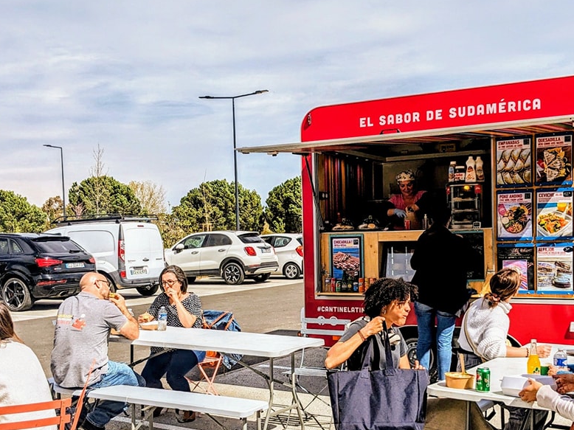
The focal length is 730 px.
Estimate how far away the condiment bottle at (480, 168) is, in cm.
748.0
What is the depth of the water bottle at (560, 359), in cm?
443.0
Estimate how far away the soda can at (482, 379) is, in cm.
397.3
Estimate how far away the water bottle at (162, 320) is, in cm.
643.0
